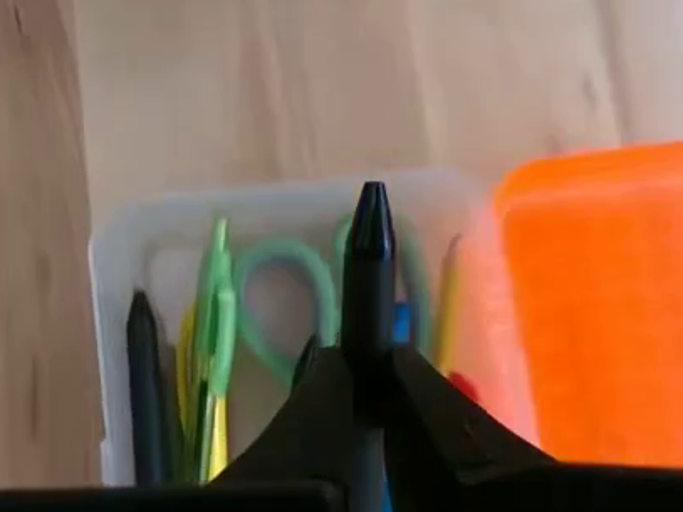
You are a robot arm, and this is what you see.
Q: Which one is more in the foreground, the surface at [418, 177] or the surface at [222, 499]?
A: surface at [222, 499]
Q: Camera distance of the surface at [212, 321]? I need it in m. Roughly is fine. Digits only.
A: 0.18
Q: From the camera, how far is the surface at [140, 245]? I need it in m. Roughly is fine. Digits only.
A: 0.20
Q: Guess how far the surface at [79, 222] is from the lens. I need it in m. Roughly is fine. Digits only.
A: 0.20
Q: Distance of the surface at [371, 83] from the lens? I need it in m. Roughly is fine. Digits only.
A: 0.23
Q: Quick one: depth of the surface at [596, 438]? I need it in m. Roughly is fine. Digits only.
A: 0.21
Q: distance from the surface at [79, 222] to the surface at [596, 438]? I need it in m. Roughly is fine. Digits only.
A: 0.21
